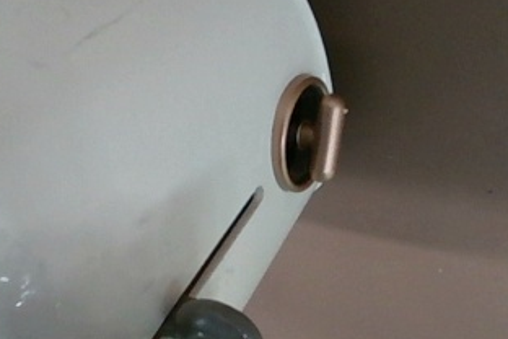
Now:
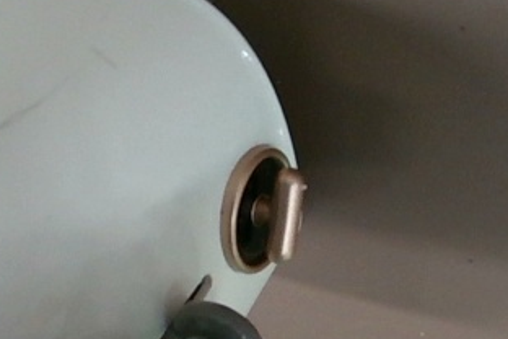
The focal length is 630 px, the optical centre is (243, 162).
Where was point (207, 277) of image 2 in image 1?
[259, 189]
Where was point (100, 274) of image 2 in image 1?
[176, 170]
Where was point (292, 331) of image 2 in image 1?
[315, 275]
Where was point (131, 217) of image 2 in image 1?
[200, 124]
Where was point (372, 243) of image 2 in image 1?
[397, 179]
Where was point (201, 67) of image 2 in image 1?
out of view
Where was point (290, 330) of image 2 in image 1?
[313, 273]
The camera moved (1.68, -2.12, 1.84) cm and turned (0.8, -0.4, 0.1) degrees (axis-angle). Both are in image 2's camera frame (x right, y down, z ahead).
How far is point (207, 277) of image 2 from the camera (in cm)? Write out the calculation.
Match in image 1: (259, 189)
Lens distortion: small
Corrected for the turn = (259, 189) rotated by (-0.8, 0.4, -0.1) degrees = (263, 198)
Shift in y = 198 − 277 = -79 px
Pixels from centre = 198 − 162 = 36 px
Depth = (focal length × move down − pixels from centre × move ahead) / shift = (630 × (-2.12) − 36 × 1.84) / (-79) = (-1335.6 − 66.24) / (-79) = -1401.84 / (-79) = 17.7 cm
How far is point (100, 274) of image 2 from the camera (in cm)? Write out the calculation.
Match in image 1: (176, 170)
Lens distortion: small
Corrected for the turn = (176, 170) rotated by (-0.8, 0.4, -0.1) degrees = (180, 179)
Shift in y = 179 − 274 = -95 px
Pixels from centre = 179 − 162 = 17 px
Depth = (focal length × move down − pixels from centre × move ahead) / shift = (630 × (-2.12) − 17 × 1.84) / (-95) = (-1335.6 − 31.28) / (-95) = -1366.88 / (-95) = 14.4 cm
